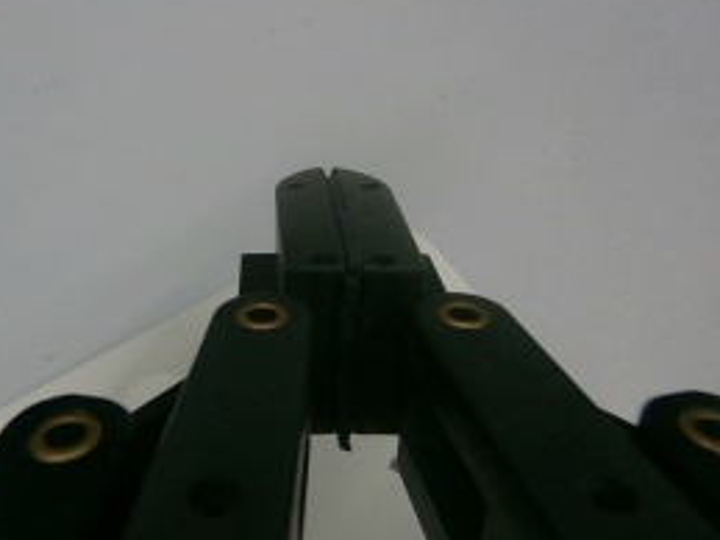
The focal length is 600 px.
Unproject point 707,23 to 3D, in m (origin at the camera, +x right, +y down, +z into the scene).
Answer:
(0.144, -0.103, 0.267)

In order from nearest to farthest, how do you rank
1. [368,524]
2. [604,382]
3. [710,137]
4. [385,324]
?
1. [385,324]
2. [368,524]
3. [604,382]
4. [710,137]

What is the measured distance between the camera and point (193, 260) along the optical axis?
17.2 cm

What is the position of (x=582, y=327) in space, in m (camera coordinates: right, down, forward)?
(0.063, 0.016, 0.183)

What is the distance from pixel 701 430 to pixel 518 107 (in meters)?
0.18

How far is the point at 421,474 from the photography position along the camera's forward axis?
81 mm

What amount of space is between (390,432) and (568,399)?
0.03 metres

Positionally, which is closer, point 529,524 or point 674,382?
point 529,524

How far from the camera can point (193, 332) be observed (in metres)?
0.13

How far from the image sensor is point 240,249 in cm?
17.7

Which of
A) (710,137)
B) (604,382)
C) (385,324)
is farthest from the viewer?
(710,137)

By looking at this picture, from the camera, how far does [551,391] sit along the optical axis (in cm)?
6.7

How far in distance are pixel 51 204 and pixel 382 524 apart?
0.435ft

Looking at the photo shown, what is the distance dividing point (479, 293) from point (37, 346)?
0.410ft

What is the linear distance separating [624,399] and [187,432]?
0.15 meters

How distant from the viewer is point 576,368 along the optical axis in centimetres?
17.6

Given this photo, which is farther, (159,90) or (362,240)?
(159,90)

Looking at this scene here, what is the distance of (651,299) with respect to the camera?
192 millimetres

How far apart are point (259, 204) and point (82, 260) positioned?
56 millimetres

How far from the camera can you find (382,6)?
0.24 meters

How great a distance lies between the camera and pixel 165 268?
0.555 ft

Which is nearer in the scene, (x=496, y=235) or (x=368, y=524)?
(x=368, y=524)

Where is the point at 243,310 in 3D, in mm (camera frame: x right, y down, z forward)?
(-15, 5, 77)
